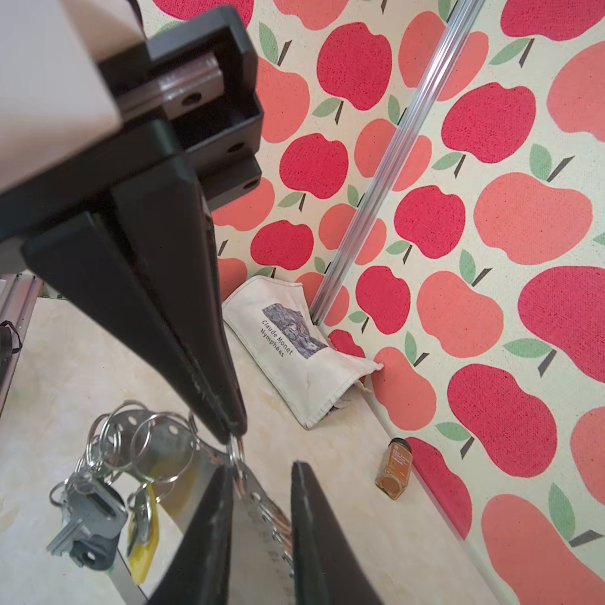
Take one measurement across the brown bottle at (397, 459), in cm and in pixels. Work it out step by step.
True size ≈ 10.5 cm
Edge pixels: (388, 494), (403, 439)
Size in pixels = √((403 - 388)² + (494 - 439)²) = 57 px
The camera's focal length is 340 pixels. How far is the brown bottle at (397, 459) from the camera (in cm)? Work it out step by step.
Depth = focal length × true size / size in pixels = 340 × 10.5 / 57 = 62.6 cm
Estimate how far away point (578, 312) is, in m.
0.524
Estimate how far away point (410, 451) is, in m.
0.662
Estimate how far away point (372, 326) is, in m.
0.871
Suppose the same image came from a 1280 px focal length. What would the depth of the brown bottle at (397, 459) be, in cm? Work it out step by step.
Depth = focal length × true size / size in pixels = 1280 × 10.5 / 57 = 235.8 cm
